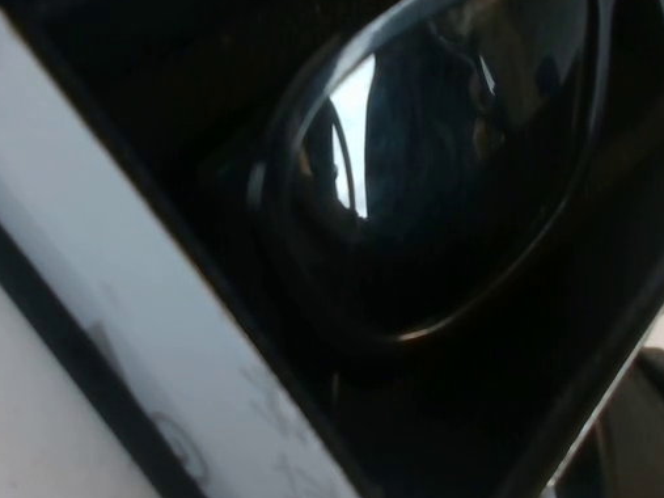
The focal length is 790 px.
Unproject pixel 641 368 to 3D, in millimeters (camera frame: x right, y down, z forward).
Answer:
(40, 16, 104)

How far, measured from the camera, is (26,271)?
3.26 inches

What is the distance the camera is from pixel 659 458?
83 mm

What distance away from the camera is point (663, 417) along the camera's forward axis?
0.301 feet

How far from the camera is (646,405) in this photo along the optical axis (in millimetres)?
95

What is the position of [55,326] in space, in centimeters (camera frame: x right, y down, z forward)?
(-2.9, 0.8, 8.4)

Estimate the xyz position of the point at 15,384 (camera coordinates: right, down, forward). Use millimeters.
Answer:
(-33, 14, 82)

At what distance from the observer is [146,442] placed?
0.279 feet

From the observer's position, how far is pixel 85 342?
83mm

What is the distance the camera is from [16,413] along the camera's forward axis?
0.266 ft

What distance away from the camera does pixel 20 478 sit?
0.080 m

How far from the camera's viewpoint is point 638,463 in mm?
82
